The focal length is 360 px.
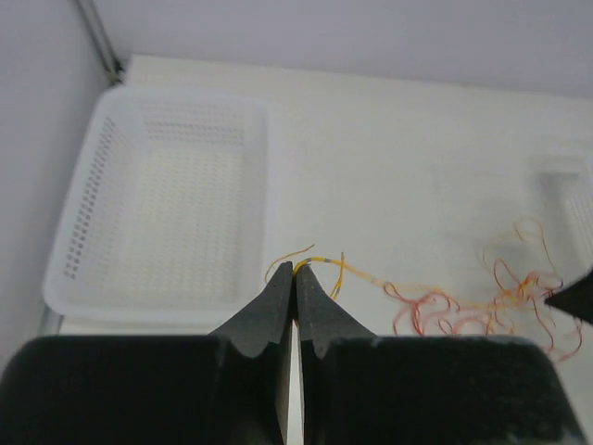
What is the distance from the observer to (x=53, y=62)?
57.2 centimetres

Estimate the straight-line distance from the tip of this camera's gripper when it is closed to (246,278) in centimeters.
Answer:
42.3

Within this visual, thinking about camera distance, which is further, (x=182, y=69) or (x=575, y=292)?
(x=182, y=69)

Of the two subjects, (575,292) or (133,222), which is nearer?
(575,292)

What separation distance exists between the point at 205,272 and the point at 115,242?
0.15m

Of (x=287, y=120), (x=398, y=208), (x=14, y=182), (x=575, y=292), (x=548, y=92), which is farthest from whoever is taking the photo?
(x=548, y=92)

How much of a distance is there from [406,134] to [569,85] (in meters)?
0.41

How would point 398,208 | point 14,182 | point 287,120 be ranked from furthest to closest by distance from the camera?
point 287,120, point 398,208, point 14,182

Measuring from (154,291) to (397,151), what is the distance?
19.63 inches

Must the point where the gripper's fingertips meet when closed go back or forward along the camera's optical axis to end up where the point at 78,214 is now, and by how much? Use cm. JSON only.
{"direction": "forward", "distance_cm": 34.5}

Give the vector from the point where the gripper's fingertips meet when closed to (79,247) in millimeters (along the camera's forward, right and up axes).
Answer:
(348, -280, 0)

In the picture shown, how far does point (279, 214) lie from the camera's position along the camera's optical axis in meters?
0.61

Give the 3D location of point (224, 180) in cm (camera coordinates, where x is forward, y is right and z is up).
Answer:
(63.0, -10.7, 9.5)

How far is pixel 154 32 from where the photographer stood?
0.68 metres

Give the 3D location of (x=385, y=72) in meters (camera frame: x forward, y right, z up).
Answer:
(0.750, 0.210, 0.342)

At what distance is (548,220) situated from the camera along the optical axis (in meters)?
0.66

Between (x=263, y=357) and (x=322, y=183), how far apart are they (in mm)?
619

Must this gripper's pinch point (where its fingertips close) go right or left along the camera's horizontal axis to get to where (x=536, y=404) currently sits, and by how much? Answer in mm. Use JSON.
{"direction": "right", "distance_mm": 22}

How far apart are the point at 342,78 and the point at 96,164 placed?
1.660ft

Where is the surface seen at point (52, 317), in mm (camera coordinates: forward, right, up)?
(546, -348, -122)

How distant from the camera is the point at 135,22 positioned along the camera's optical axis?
0.66 meters

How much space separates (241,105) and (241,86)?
0.17 m

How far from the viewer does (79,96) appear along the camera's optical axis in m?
0.66

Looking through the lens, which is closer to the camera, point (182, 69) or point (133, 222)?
point (133, 222)

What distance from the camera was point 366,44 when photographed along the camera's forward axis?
0.68 meters

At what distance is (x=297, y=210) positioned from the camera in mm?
620

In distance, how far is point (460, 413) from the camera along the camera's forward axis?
0.03 m
